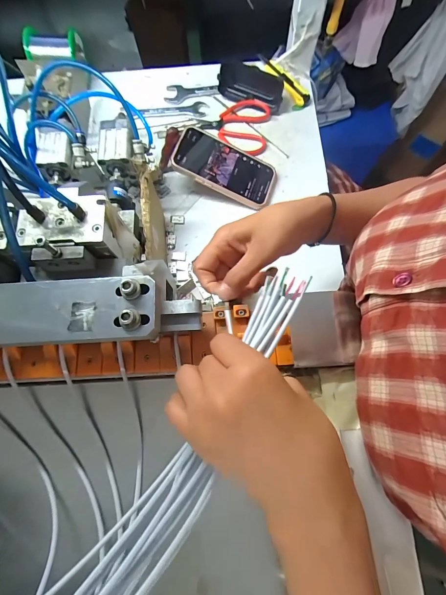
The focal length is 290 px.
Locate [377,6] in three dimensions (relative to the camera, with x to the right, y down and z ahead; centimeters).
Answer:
(34.2, -64.4, 63.6)

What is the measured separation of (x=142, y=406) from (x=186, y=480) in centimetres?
7.7

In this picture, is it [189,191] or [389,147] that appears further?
[389,147]

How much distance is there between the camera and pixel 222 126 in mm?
475

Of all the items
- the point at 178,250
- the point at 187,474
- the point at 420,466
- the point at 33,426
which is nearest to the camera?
the point at 420,466

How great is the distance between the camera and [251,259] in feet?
0.80

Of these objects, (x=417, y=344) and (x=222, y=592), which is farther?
(x=222, y=592)

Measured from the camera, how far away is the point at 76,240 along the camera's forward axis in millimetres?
222

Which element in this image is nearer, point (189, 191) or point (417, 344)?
point (417, 344)

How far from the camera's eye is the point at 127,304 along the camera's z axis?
184 millimetres

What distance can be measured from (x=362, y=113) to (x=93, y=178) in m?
0.88

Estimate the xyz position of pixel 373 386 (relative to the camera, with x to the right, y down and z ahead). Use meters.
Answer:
(0.105, 0.061, 0.199)

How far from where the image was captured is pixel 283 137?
47.8 cm

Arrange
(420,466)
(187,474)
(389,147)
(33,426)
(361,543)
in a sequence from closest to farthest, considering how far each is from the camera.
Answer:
(361,543), (420,466), (187,474), (33,426), (389,147)

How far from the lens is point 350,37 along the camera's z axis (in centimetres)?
72.8

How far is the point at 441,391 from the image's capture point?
158mm

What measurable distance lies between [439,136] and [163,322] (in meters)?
1.18

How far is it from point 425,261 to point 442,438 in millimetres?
103

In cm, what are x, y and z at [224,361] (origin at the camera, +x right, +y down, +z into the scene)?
(0.1, 3.9, 17.6)

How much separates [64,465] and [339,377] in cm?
24.0

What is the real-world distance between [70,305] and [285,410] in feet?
0.48

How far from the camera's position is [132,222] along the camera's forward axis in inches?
13.20

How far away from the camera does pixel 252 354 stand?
16.8 cm
